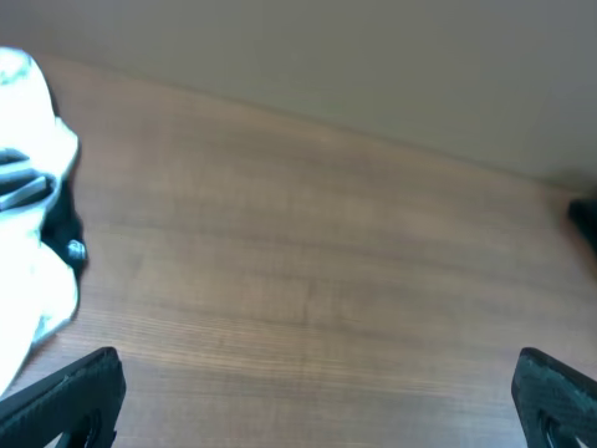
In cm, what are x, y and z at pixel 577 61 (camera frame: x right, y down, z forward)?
(36.1, -21.0, 49.7)

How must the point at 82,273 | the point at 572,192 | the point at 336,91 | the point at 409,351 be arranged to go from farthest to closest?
the point at 572,192 → the point at 336,91 → the point at 409,351 → the point at 82,273

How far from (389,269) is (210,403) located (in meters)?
0.237

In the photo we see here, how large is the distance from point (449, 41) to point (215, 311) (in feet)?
1.379

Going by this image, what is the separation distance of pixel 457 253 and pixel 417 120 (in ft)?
0.688

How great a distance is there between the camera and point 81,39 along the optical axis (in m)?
0.520

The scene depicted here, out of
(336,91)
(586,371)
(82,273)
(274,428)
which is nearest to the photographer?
(274,428)

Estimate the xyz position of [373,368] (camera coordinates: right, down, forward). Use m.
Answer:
(0.071, 0.135, 0.372)

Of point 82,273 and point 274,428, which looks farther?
point 82,273

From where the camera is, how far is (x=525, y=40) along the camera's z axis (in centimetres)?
48.0

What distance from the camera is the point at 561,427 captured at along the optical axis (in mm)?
76

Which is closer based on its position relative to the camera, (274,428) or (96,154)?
(274,428)

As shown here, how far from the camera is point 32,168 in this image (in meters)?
0.391

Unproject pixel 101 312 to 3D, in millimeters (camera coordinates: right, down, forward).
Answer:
(-164, 74, 344)

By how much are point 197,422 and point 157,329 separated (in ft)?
0.275

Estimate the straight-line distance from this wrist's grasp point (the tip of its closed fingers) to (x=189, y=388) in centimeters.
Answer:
26.3

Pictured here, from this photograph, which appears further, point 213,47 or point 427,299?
point 213,47

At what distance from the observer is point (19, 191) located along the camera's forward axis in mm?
369

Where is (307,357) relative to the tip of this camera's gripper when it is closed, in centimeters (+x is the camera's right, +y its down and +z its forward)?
(0.4, 8.7, 26.9)

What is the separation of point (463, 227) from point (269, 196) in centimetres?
26.6

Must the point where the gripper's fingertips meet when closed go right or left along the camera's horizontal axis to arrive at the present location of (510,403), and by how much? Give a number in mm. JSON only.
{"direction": "right", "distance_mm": 205}

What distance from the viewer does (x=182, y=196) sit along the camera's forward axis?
0.446 m

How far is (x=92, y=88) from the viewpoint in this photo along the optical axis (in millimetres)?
519

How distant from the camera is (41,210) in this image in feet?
1.212

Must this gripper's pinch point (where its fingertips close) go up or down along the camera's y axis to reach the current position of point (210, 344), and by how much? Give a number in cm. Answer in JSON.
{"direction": "down", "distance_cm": 6.9}

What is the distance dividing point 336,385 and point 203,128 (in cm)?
35.1

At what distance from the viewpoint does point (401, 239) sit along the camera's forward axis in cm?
49.1
